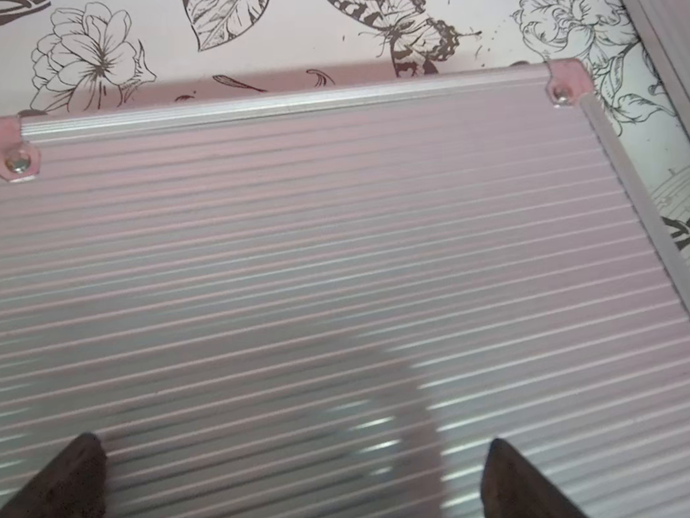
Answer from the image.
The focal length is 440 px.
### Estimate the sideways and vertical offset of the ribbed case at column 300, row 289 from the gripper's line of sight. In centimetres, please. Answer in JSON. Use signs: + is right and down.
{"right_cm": 0, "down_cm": -2}

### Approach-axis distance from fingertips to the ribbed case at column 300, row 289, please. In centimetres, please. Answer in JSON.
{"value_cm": 3}

